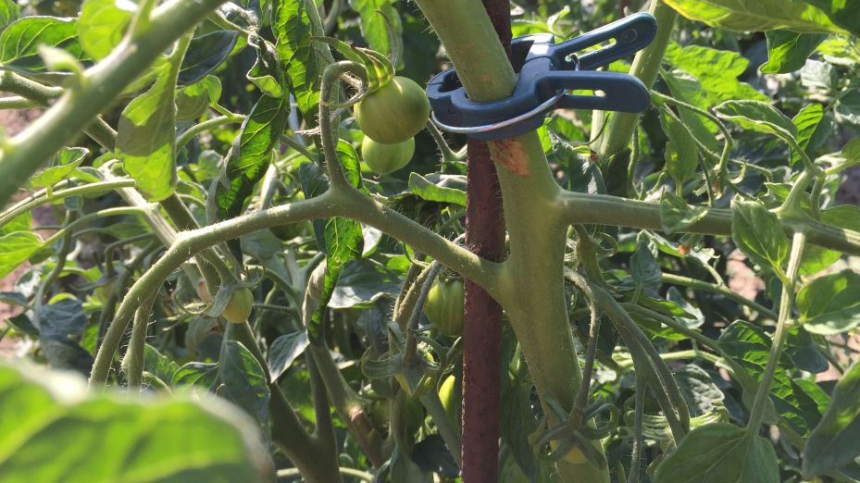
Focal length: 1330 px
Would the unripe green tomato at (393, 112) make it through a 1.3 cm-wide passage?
No
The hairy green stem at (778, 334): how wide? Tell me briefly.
Around 0.4 cm, I'd say.
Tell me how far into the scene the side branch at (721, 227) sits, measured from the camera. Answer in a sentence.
Its depth is about 45.7 cm.
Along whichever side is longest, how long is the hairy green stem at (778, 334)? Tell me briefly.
around 6.9 cm
